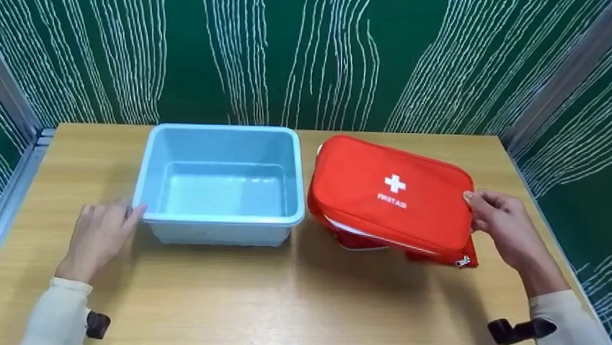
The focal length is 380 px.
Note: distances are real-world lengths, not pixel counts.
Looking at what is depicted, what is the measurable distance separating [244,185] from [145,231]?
230mm

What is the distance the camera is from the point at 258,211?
2.616 feet

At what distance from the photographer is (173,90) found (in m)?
0.820

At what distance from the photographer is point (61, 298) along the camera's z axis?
0.452 m

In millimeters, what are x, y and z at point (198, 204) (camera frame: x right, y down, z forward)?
(-227, 67, 783)

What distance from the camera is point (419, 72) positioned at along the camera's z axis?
85.0 centimetres

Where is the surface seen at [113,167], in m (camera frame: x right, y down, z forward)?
(-0.427, -0.009, 0.794)

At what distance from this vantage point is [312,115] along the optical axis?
3.035 feet

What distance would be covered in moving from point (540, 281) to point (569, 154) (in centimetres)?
47.8

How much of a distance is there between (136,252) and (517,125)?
36.47 inches

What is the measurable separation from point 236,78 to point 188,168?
0.225 m

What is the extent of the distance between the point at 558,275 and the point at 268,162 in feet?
1.638

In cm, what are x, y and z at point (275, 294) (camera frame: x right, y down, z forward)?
(-5.7, 21.8, 69.7)

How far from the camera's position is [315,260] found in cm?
75.7

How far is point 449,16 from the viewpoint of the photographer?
2.424 feet

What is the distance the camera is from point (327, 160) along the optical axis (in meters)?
0.618

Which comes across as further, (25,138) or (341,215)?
(25,138)

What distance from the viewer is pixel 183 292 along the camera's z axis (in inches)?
26.50

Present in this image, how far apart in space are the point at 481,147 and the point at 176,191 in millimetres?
727
